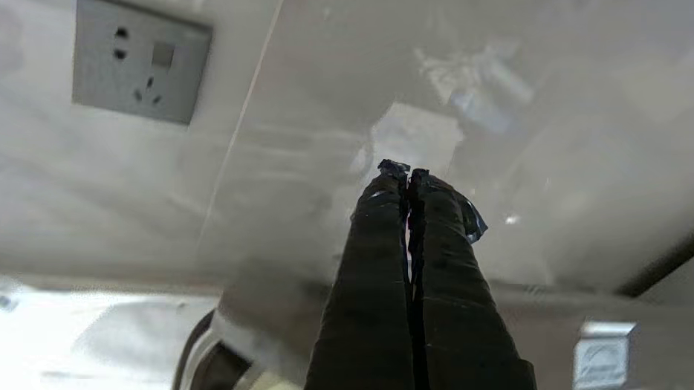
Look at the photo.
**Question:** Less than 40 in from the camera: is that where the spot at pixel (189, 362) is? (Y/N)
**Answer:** Y.

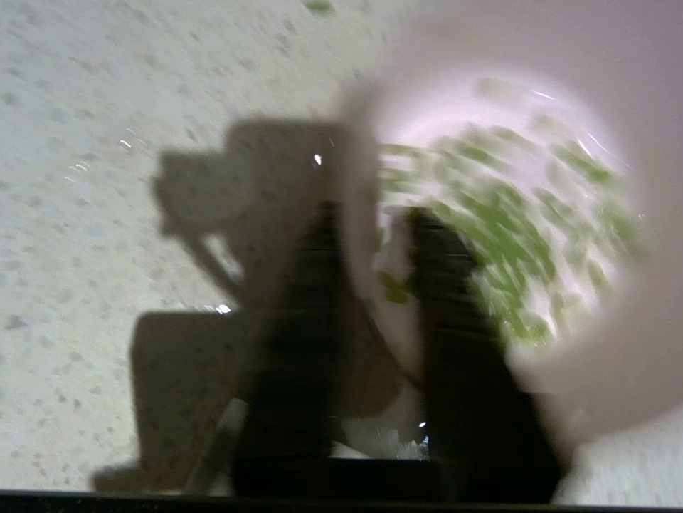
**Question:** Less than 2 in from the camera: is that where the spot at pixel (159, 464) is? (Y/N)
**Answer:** N.

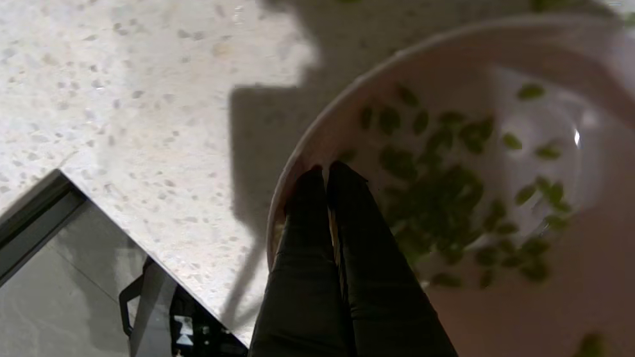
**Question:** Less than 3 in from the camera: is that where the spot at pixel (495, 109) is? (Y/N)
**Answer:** N.

